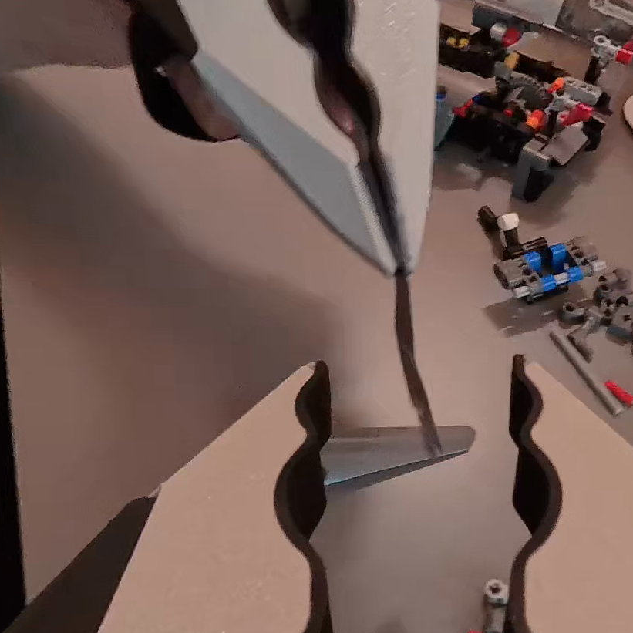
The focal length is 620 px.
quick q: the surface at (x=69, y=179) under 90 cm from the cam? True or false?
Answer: true
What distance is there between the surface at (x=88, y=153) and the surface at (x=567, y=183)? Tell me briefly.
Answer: My estimate is 28.2 cm.
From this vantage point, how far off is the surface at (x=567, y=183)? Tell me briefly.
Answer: 38.2 cm, roughly.
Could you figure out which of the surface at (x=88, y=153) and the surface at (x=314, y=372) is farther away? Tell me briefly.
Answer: The more distant is the surface at (x=88, y=153).
